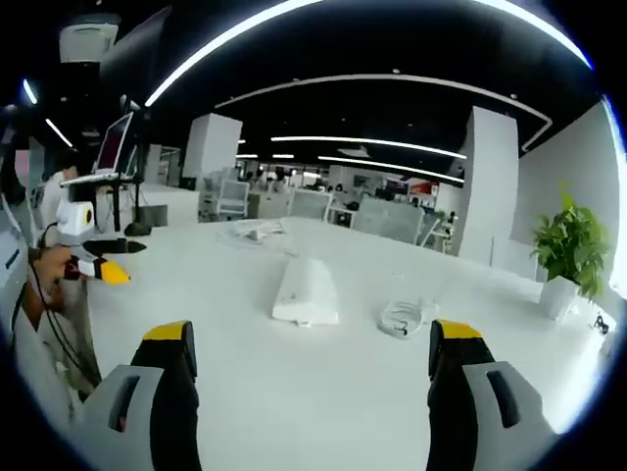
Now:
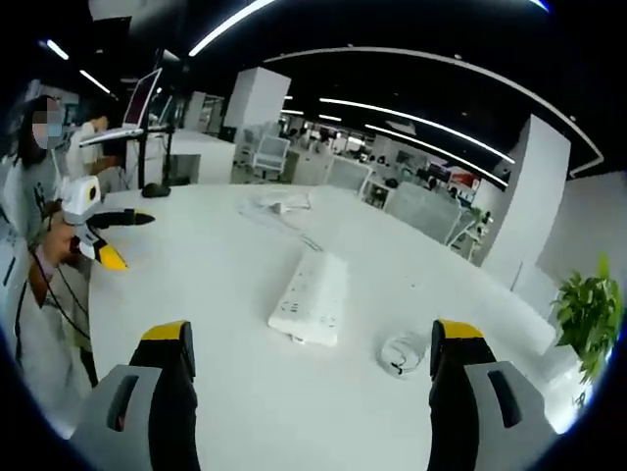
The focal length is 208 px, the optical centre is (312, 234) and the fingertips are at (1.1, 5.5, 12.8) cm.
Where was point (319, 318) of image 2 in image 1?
[318, 304]
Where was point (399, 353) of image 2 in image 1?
[399, 321]
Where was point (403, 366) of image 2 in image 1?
[406, 328]
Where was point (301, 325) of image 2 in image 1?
[303, 310]
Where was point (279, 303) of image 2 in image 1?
[277, 298]
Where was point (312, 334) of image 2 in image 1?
[314, 316]
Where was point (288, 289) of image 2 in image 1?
[281, 288]
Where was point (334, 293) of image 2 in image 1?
[325, 283]
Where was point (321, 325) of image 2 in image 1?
[321, 308]
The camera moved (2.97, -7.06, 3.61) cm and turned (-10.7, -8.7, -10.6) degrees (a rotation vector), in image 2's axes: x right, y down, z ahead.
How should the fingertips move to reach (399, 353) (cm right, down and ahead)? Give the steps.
Same point in image 1: (399, 321)
Lens distortion: too large to triangulate
Depth ≈ 25.7 cm
Right of the camera ≈ 13.1 cm
Down from the camera ≈ 18.0 cm
From the fingertips = (right, down, depth) − fingertips = (13.1, 18.0, 25.7) − (1.1, 5.5, 12.8) = (12.0, 12.5, 12.9) cm
Is that point where the fingertips would close? no
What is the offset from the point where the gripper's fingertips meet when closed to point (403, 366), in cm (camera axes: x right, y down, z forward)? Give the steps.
Same point in image 1: (406, 328)
Lens distortion: too large to triangulate
Depth ≈ 23.6 cm
Right of the camera ≈ 13.1 cm
Down from the camera ≈ 19.1 cm
From the fingertips = (right, down, depth) − fingertips = (13.1, 19.1, 23.6) − (1.1, 5.5, 12.8) = (12.0, 13.6, 10.8) cm
Is that point where the fingertips would close? no
